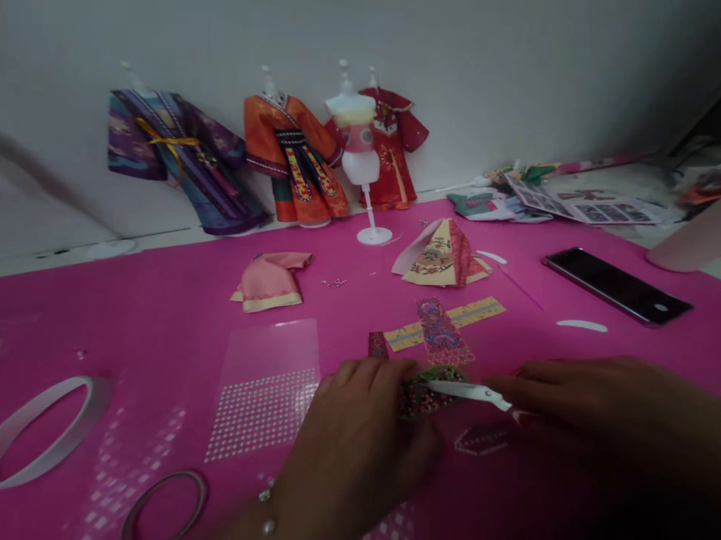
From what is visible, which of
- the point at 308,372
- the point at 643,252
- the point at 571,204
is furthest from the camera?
the point at 571,204

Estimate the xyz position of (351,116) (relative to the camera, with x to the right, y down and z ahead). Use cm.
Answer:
(-0.7, -21.1, 25.3)

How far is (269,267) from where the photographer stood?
0.348 metres

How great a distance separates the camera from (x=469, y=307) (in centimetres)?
27.0

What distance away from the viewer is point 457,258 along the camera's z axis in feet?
1.024

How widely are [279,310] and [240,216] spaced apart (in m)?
0.248

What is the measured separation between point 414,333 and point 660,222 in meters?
0.573

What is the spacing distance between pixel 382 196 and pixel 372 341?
373 millimetres

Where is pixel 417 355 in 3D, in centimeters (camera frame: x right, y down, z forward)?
(6.0, 11.9, 23.6)

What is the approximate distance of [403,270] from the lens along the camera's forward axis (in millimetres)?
333

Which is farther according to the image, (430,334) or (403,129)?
(403,129)

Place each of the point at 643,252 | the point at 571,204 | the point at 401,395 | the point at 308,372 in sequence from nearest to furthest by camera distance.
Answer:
the point at 401,395 → the point at 308,372 → the point at 643,252 → the point at 571,204

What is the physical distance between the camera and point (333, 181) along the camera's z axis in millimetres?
422

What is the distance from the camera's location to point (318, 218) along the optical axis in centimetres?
44.5

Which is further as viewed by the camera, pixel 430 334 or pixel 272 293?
pixel 272 293

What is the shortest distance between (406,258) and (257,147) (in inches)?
11.11

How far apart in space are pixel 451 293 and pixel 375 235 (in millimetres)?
196

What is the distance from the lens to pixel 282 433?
203mm

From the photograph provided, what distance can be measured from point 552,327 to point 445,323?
0.405 feet

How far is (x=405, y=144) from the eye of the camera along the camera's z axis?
0.440m

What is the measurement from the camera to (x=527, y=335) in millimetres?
231

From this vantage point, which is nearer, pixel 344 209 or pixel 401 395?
pixel 401 395

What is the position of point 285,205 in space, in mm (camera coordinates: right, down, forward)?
(-122, -144, 427)
